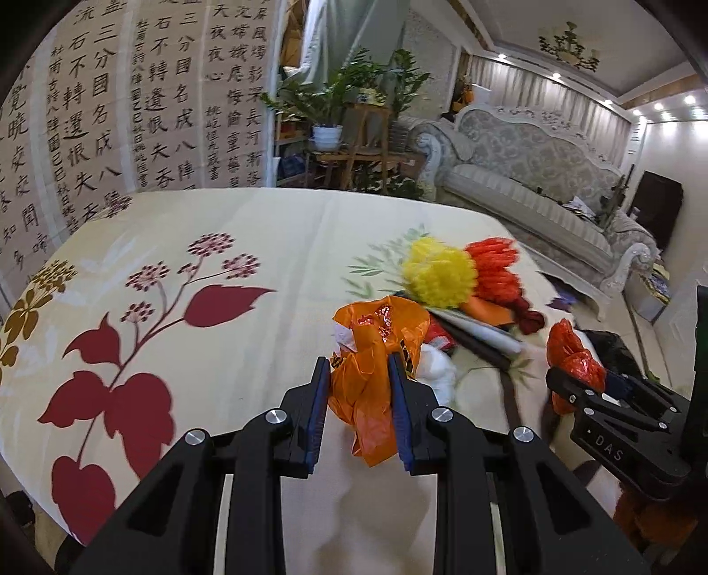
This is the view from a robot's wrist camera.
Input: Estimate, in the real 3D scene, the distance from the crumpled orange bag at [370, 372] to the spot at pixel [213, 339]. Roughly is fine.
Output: 14cm
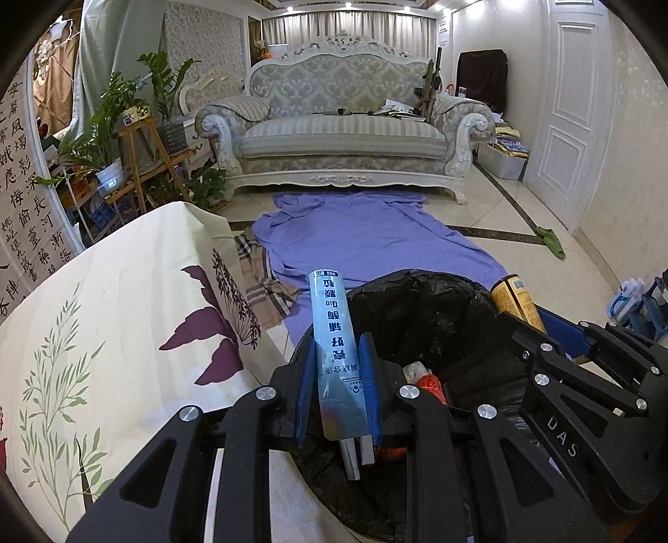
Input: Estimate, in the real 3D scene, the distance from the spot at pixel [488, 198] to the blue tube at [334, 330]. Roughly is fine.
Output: 200cm
